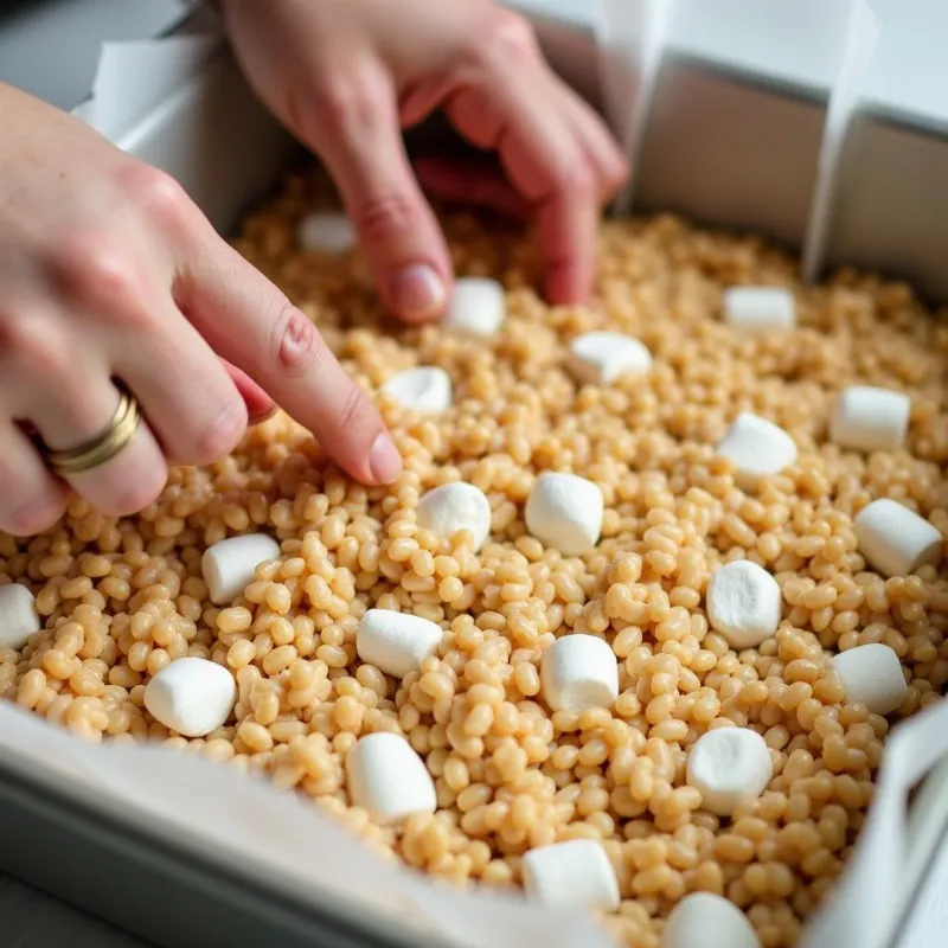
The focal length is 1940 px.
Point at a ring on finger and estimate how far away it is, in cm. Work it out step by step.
Position in the image: (98, 442)
Endpoints: (57, 473), (139, 411)
Size in the image = sqrt((139 - 57)**2 + (473 - 411)**2) = 103 px
True size ~ 2.0 cm
Distance = focal length * true size / size in the image = 1940 * 2.0 / 103 = 37.7 cm
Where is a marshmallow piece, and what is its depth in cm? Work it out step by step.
Position in the image: (389, 779)
Endpoints: (357, 743), (418, 812)
Size in the image = sqrt((418 - 357)**2 + (812 - 743)**2) = 92 px
True size ~ 1.8 cm
Distance = focal length * true size / size in the image = 1940 * 1.8 / 92 = 38.0 cm
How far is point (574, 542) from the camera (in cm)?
41.8
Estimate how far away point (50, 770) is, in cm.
33.9
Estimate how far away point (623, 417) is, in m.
0.46
